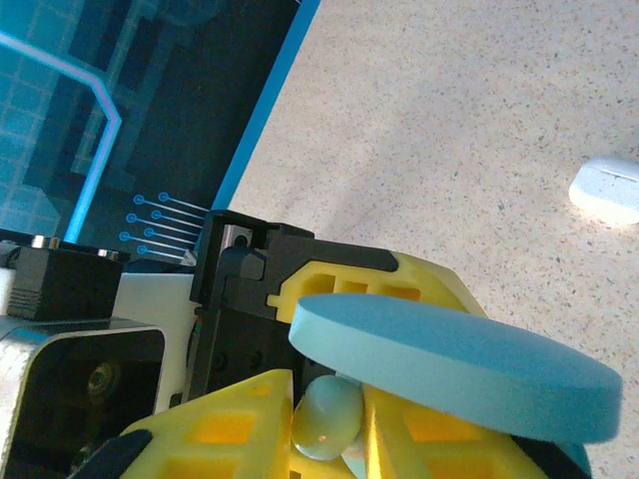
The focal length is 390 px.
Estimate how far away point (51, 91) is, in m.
0.56
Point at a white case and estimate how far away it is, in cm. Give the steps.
Position in the image: (607, 190)
Endpoints: (603, 157), (603, 222)
Size in the image = 222 - 157 = 65 px
Actual size ≈ 5.2 cm
Depth = focal length * actual size / size in the image = 390 * 5.2 / 65 = 31.2 cm
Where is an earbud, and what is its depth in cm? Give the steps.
Position in the image: (327, 419)
Endpoints: (295, 408), (360, 428)
Size in the image = sqrt((360 - 295)^2 + (428 - 408)^2) = 68 px
Actual size ≈ 1.4 cm
Depth = focal length * actual size / size in the image = 390 * 1.4 / 68 = 8.0 cm
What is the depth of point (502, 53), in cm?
41.2
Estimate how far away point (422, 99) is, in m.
0.47
